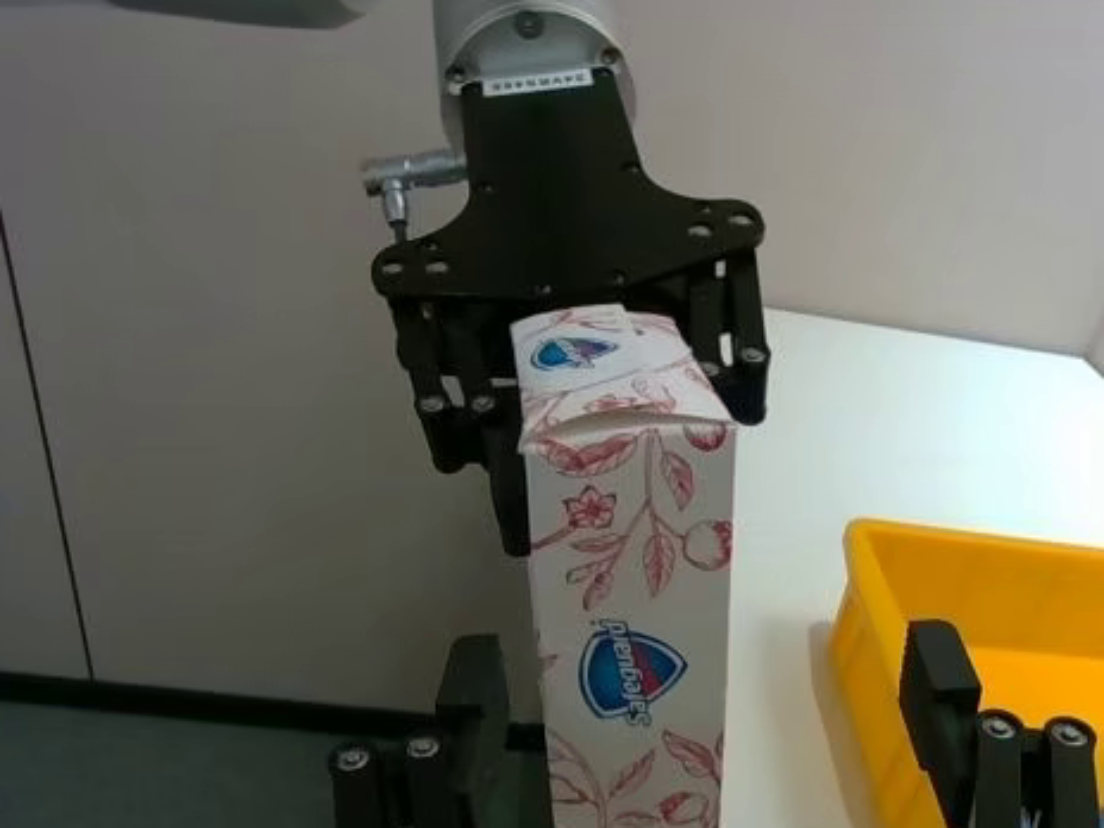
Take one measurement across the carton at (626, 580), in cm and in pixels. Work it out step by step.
True span ≈ 3.5 cm
Opposite edges: (530, 588), (729, 573)
Apparent span = √((729 - 530)² + (588 - 573)²) = 200 px
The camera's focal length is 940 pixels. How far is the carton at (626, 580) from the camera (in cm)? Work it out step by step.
Depth = focal length × true span / apparent span = 940 × 3.5 / 200 = 16.4 cm
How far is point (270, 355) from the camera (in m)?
0.926
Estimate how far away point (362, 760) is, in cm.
14.9
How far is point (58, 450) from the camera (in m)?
0.983
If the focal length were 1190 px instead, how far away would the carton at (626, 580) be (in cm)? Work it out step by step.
Depth = focal length × true span / apparent span = 1190 × 3.5 / 200 = 20.8 cm
